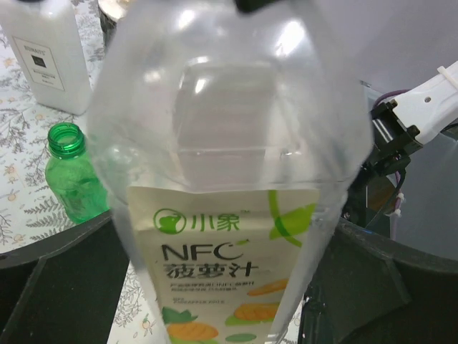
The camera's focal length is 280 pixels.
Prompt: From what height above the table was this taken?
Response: 36.6 centimetres

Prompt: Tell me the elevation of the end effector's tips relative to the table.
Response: 23.3 centimetres

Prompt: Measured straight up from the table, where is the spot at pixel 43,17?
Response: 15.8 centimetres

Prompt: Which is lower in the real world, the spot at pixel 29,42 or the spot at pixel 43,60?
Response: the spot at pixel 43,60

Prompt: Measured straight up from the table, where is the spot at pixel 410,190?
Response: 0.0 centimetres

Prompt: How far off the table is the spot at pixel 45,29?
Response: 14.4 centimetres

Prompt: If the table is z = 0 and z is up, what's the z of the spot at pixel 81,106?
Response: 1.7 centimetres

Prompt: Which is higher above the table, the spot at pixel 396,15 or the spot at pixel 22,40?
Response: the spot at pixel 396,15

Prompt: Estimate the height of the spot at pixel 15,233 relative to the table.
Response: 0.0 centimetres

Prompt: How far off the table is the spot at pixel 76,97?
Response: 3.8 centimetres

